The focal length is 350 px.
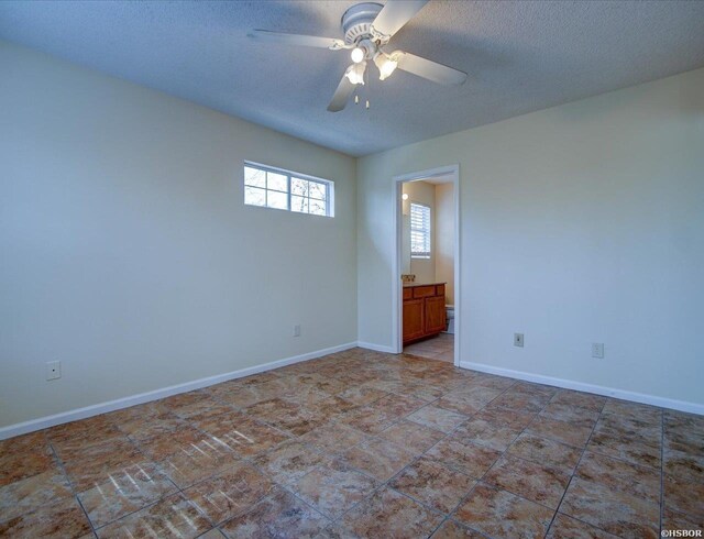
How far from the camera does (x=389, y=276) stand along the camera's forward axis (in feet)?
14.7

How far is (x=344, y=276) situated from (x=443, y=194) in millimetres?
3028

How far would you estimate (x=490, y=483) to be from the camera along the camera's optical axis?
5.84 feet

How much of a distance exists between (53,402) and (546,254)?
162 inches

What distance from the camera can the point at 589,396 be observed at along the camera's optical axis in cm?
296

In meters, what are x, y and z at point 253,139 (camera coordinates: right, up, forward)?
(-1.01, 1.34, 3.61)

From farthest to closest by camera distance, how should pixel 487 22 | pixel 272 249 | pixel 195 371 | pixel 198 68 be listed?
pixel 272 249, pixel 195 371, pixel 198 68, pixel 487 22

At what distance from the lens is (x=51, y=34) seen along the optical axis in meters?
2.19

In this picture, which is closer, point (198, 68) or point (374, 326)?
point (198, 68)

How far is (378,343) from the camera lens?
4.62 m

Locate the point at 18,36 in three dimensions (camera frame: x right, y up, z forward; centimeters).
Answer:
(-211, 147, 222)

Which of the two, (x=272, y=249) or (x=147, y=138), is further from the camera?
(x=272, y=249)

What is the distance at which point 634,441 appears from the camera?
219 centimetres

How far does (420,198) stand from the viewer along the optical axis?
6.26 m

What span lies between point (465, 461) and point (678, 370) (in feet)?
6.52

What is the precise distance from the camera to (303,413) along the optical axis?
266cm

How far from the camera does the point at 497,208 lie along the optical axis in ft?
11.8

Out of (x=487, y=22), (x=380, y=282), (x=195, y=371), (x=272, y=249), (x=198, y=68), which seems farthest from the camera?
(x=380, y=282)

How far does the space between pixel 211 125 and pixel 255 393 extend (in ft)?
8.10

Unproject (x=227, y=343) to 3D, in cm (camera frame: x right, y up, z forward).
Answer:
(-121, -72, 340)

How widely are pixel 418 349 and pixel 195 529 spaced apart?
3610mm

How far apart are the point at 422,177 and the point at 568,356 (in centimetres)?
242
